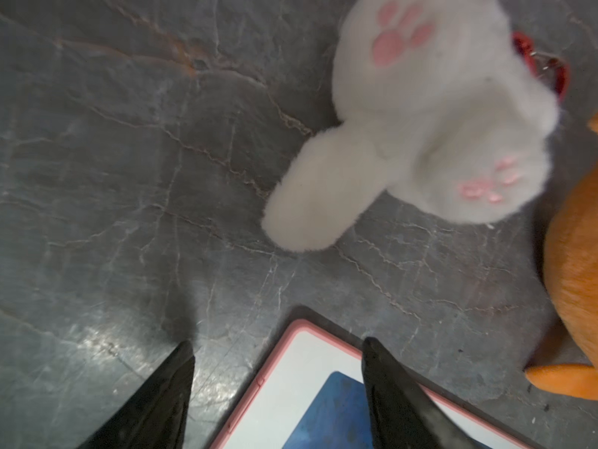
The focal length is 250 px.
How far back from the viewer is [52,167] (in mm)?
70

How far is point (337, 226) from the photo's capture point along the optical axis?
8.4cm

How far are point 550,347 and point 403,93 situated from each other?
0.206 metres

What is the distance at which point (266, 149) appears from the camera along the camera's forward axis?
0.298 ft

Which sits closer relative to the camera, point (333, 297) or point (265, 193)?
point (265, 193)

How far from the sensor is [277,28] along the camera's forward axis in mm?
84

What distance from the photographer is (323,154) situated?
7.5 cm

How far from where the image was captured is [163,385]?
0.066 meters

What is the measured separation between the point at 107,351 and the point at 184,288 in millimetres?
34

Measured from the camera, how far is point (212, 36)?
0.078 m

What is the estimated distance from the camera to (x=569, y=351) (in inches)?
7.40

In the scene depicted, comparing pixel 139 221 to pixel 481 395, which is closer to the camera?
pixel 139 221

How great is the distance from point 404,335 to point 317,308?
2.08 inches

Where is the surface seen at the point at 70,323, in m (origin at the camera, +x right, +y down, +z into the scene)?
(-0.078, 0.032, 0.080)

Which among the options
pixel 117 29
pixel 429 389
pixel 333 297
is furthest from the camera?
pixel 429 389

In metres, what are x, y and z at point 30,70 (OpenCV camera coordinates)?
(-0.077, -0.041, 0.064)

